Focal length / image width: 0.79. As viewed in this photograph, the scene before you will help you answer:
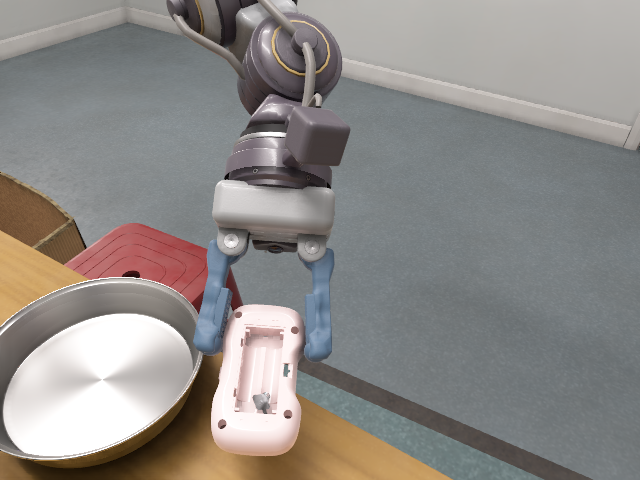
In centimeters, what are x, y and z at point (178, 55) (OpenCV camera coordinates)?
(-84.0, -109.6, 302.4)

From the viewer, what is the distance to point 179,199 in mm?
1866

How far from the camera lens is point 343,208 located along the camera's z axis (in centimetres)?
185.4

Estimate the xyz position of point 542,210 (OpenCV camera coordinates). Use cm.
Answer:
(82.3, -10.9, 188.4)

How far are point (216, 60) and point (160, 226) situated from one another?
159.8 cm

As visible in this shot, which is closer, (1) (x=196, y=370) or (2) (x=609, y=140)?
(1) (x=196, y=370)

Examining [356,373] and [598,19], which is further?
[598,19]

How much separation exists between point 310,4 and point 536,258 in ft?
6.104

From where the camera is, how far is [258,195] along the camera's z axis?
12.05 inches

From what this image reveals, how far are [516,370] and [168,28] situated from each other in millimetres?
3049

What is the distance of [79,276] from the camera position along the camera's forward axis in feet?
1.514

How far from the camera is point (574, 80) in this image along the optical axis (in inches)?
89.02

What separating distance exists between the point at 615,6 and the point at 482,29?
0.534 meters

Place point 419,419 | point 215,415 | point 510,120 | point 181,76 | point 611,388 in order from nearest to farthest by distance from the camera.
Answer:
point 215,415 → point 419,419 → point 611,388 → point 510,120 → point 181,76

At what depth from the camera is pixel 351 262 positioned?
162.4 centimetres

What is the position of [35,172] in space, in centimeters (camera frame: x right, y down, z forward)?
(-110.5, -26.2, 197.8)

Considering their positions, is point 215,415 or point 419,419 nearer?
point 215,415

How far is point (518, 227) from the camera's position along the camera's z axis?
1797 mm

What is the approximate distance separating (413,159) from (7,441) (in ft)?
6.490

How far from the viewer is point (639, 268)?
1645 millimetres

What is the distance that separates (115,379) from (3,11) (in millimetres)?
3218

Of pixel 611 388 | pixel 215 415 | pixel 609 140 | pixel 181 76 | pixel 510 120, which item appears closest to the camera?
pixel 215 415

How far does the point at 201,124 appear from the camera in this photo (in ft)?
7.671
